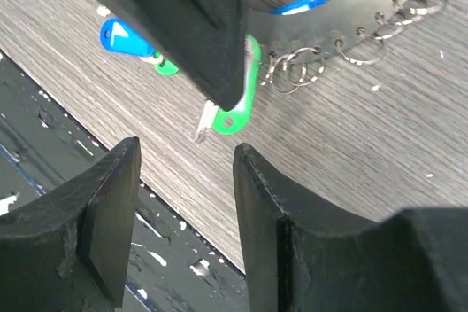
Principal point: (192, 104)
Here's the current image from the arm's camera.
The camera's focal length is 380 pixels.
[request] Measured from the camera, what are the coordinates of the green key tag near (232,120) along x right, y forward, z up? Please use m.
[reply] (0.019, 0.182, -0.007)
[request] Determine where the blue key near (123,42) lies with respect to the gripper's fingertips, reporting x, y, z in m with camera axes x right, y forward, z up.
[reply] (-0.042, 0.098, 0.059)
